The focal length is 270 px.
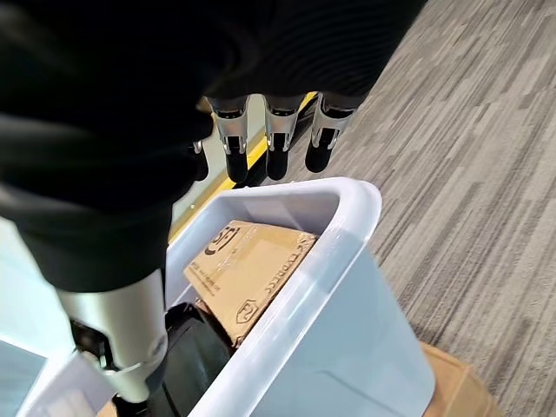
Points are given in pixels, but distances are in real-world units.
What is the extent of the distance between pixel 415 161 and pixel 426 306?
0.52 metres

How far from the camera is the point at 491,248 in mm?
558

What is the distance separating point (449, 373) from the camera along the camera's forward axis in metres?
0.31

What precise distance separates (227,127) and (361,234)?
0.10 metres

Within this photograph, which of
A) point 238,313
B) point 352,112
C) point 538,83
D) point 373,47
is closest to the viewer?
point 373,47

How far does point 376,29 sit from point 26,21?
2.65 inches

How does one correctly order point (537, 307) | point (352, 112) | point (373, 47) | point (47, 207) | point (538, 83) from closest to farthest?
point (47, 207) < point (373, 47) < point (352, 112) < point (537, 307) < point (538, 83)

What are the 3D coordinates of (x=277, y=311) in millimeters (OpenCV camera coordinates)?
(7, 51, 155)

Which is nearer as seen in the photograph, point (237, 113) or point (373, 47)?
point (373, 47)

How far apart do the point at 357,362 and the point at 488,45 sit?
1.43 meters

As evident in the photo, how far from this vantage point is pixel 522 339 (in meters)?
0.43

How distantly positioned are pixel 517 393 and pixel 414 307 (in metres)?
0.20

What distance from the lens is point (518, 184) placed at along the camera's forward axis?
2.024 feet

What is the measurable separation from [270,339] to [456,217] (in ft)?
2.26

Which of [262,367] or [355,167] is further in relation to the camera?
[355,167]

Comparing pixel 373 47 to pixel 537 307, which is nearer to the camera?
pixel 373 47

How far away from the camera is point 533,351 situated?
16.13 inches

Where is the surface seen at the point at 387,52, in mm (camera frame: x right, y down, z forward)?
(33, -45, 73)

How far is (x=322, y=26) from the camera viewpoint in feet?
0.20

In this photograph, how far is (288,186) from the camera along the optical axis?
0.27 meters

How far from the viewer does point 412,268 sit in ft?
2.10

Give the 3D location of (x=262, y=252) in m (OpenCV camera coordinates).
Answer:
(-0.002, 0.033, 0.291)

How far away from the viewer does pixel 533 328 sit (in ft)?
1.40
